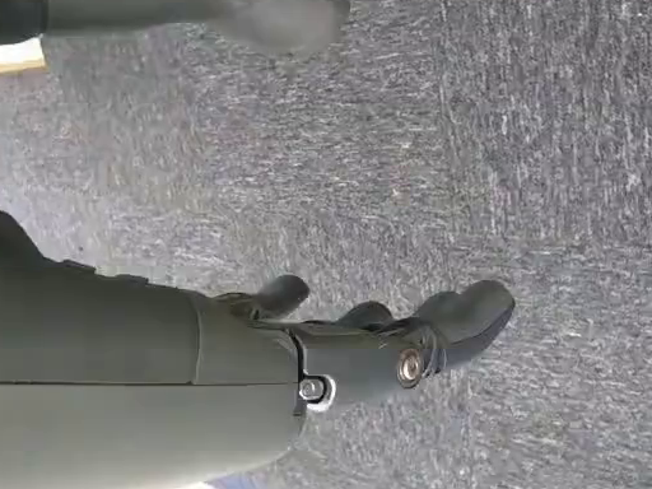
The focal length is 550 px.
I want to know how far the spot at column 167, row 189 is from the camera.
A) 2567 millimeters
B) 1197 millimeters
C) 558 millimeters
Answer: B) 1197 millimeters
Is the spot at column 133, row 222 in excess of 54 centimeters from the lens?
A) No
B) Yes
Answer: B) Yes
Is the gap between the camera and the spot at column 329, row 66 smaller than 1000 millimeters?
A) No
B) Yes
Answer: B) Yes
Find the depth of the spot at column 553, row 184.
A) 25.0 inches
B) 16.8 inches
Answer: A) 25.0 inches
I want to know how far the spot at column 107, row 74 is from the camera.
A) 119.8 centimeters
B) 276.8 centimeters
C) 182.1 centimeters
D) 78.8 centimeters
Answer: A) 119.8 centimeters
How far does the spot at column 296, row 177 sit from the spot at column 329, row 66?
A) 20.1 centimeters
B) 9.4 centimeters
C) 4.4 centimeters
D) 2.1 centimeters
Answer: A) 20.1 centimeters
